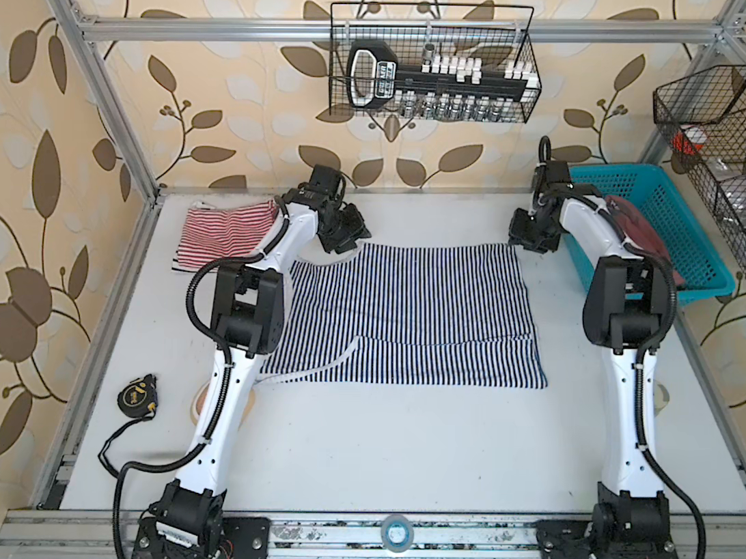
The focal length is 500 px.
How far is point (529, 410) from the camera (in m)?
0.889
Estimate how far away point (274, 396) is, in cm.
91.6
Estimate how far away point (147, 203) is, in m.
1.265
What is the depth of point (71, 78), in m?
0.952
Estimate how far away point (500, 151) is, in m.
1.175
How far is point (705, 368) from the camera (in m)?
0.992
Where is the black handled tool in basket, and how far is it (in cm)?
(376, 79), 85.7 cm
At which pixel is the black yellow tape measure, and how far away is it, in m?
(139, 399), 0.873 m
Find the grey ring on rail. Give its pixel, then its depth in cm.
(397, 531), 76.7 cm
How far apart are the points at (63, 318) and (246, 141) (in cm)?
52.0
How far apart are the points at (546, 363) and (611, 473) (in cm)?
28.2
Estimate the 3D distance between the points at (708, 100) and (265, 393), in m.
1.020
